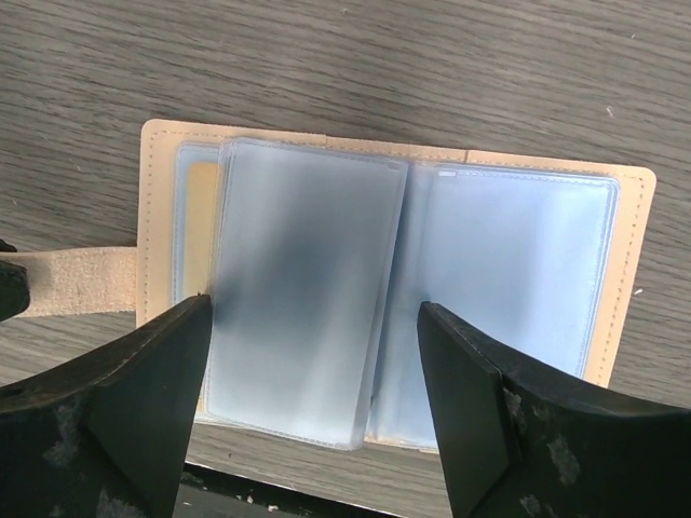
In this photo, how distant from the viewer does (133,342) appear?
102 mm

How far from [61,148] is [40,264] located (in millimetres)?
39

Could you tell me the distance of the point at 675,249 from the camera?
15.5 centimetres

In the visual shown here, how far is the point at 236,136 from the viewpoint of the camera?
14.5 centimetres

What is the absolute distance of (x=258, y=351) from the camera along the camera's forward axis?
0.500 feet

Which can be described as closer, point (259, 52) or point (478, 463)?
point (478, 463)

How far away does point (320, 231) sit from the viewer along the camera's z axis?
0.144 meters

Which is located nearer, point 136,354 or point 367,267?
point 136,354

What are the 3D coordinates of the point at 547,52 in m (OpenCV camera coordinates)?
(0.060, -0.062, 0.142)

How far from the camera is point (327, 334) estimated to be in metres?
0.151

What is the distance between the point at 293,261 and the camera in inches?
5.75

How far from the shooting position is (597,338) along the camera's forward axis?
159 mm

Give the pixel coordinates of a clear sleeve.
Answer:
(334, 398)

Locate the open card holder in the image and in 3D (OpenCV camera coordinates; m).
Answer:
(633,232), at (0.092, -0.008, 0.153)

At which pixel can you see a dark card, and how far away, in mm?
(292, 264), 146 mm

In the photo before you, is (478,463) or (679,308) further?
(679,308)

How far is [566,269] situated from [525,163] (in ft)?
0.118

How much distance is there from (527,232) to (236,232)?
0.296 ft

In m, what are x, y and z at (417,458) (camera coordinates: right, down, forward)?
(0.026, 0.073, 0.172)

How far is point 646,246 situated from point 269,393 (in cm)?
13.2
